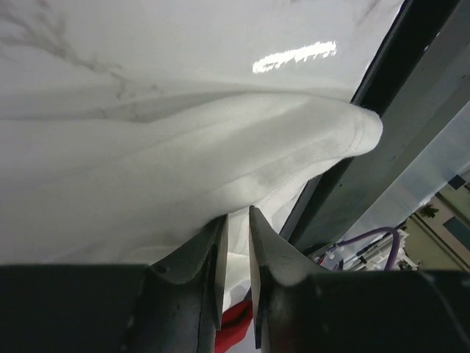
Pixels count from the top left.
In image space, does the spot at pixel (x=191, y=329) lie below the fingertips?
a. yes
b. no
a
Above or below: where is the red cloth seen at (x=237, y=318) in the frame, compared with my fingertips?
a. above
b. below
b
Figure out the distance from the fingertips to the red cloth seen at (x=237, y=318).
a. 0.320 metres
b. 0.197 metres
a
